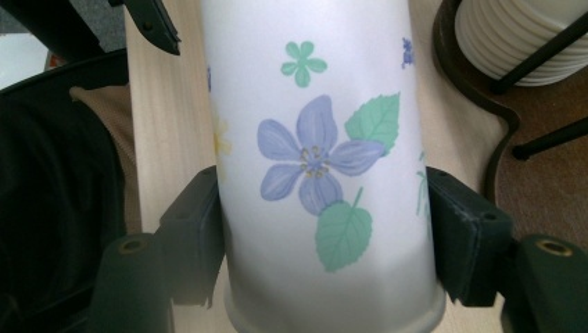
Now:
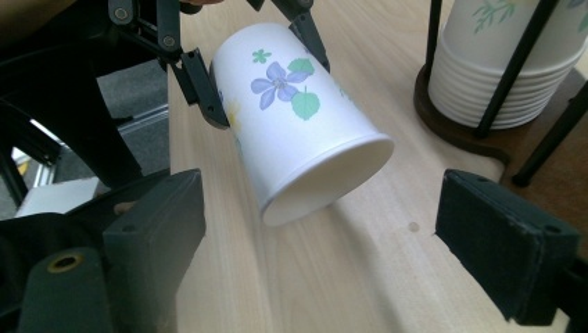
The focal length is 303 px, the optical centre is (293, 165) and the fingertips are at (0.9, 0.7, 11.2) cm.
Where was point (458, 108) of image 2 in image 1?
[485, 54]
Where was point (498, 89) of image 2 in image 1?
[546, 46]
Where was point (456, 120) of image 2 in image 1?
[477, 65]
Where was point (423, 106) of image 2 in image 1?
[444, 38]
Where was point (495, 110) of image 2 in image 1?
[530, 69]
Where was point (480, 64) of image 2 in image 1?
[537, 8]
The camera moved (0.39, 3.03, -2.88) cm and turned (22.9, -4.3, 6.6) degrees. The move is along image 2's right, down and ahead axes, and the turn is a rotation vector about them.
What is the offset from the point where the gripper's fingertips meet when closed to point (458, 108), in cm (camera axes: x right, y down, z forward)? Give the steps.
Same point in image 1: (485, 54)
Lens distortion: small
Corrected for the turn = (485, 54) rotated by (-22.9, 4.3, -6.6) degrees = (495, 156)
Shift in y = 156 - 108 = 48 px
Pixels from centre = 156 - 165 = -9 px
Depth = (focal length · move down - pixels from centre · move ahead) / shift = (303 · 3.03 - (-9) · (-2.88)) / 48 = (918.09 - 25.92) / 48 = 892.17 / 48 = 18.6 cm
Right of the camera = (x - centre x) · depth / focal length = (458 - 293) · 18.6 / 303 = 10.1 cm
Down from the camera = (y - centre y) · depth / focal length = (108 - 165) · 18.6 / 303 = -3.5 cm
Offset = (right, down, depth) - fingertips = (10.1, -3.5, 18.6) - (0.9, 0.7, 11.2) = (9.2, -4.2, 7.4) cm
Is that point where the fingertips would close? no
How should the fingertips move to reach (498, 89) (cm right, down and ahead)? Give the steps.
Same point in image 1: (546, 46)
Lens distortion: small
Corrected for the turn = (546, 46) rotated by (-22.9, 4.3, -6.6) degrees = (553, 141)
Shift in x = 553 - 498 = 55 px
Pixels from centre = 553 - 293 = 260 px
Depth = (focal length · move right - pixels from centre · move ahead) / shift = (303 · 0.39 - 260 · (-2.88)) / 55 = (118.17 - (-748.8)) / 55 = 866.97 / 55 = 15.8 cm
Right of the camera = (x - centre x) · depth / focal length = (498 - 293) · 15.8 / 303 = 10.7 cm
Down from the camera = (y - centre y) · depth / focal length = (89 - 165) · 15.8 / 303 = -4.0 cm
Offset = (right, down, depth) - fingertips = (10.7, -4.0, 15.8) - (0.9, 0.7, 11.2) = (9.8, -4.7, 4.6) cm
Is that point where the fingertips would close? no
